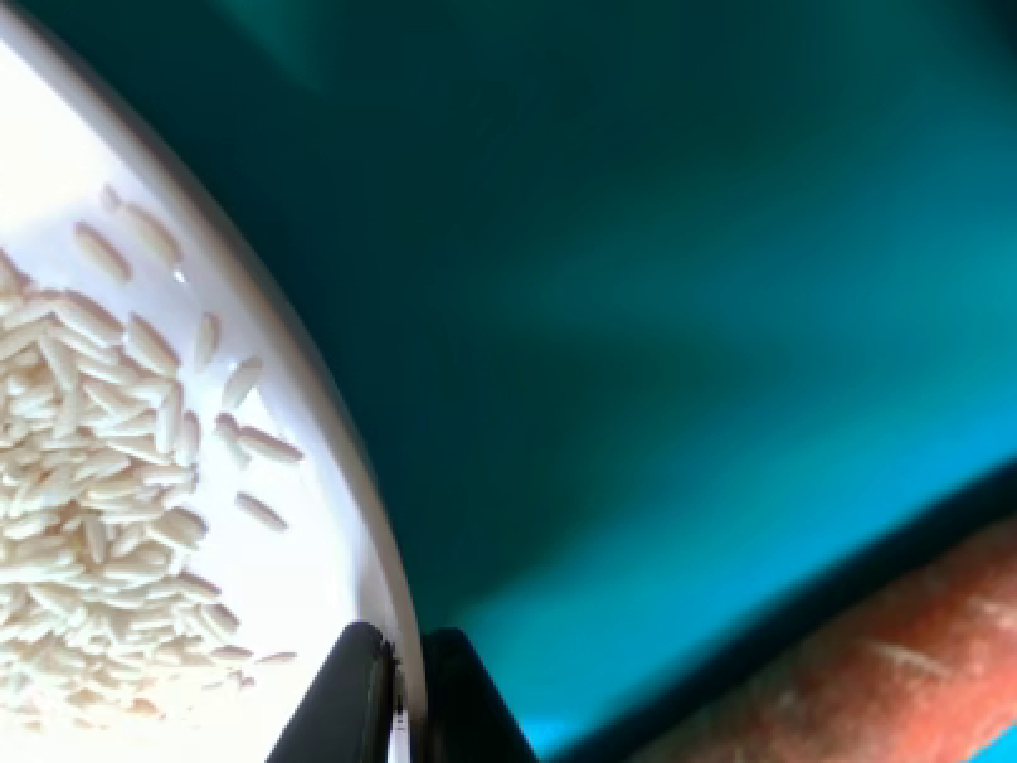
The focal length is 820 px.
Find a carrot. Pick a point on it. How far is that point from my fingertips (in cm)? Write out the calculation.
Where the fingertips would meet: pixel (396, 664), depth: about 9.5 cm
Carrot: pixel (859, 721), depth: about 10.0 cm
Ahead = object depth - fingertip depth = 10.0 - 9.5 = 0.5 cm
Right of the fingertips: about 5.7 cm
Down from the fingertips: about 0.9 cm
Straight-line distance = sqrt(ahead^2 + right^2 + down^2) = sqrt(0.5^2 + 5.7^2 + 0.9^2) = 5.8 cm
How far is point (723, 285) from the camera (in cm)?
8.2
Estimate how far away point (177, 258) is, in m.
0.073
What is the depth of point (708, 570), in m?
0.101
